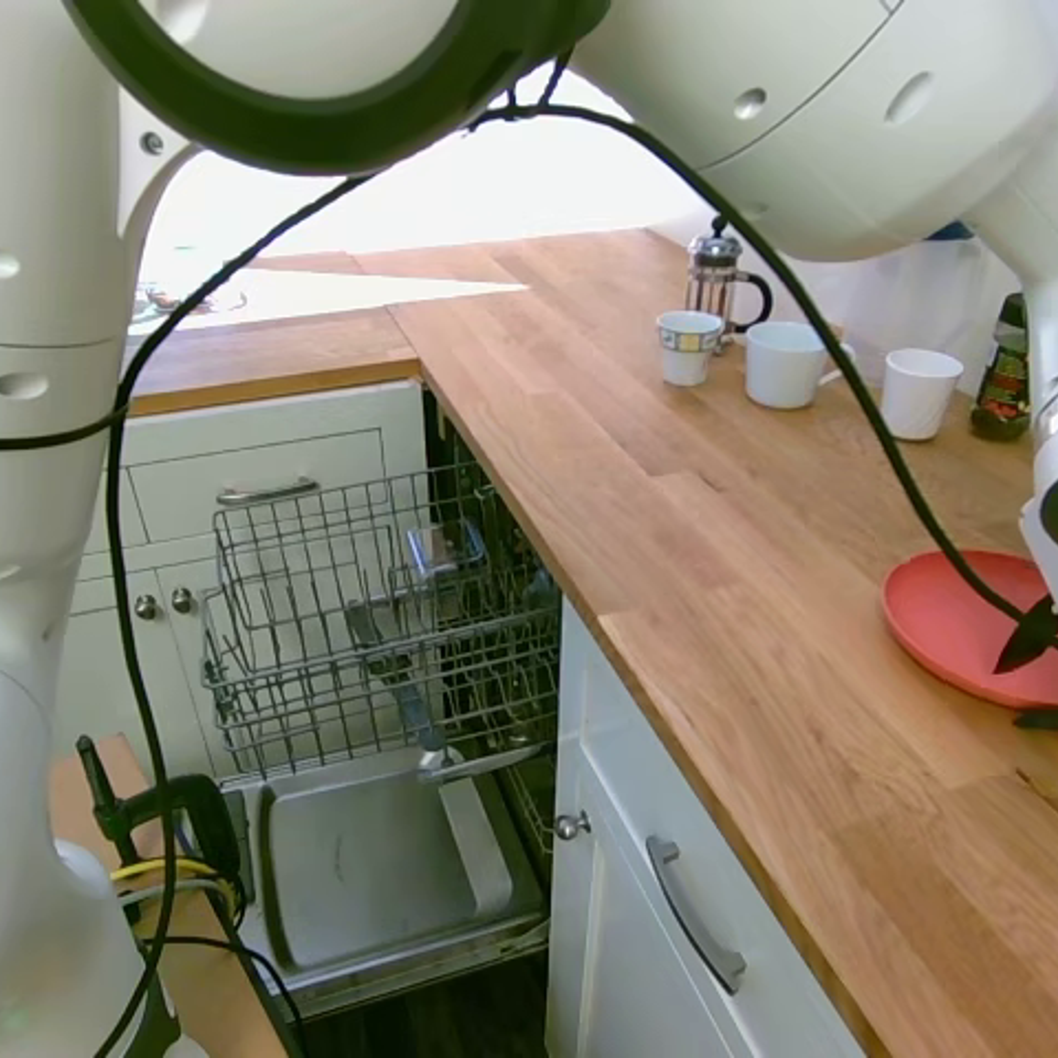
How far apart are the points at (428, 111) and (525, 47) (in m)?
0.028
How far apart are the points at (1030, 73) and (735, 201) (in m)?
0.084
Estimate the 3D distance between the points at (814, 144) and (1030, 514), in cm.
41.2
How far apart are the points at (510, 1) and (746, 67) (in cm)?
9.1
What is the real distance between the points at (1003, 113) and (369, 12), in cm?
18.3
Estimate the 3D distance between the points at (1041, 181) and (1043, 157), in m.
0.013
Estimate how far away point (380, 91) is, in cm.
16.6
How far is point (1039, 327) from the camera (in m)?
0.414
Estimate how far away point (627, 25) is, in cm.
22.8
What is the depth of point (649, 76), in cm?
24.3
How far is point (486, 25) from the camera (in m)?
0.167
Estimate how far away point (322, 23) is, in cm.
15.4
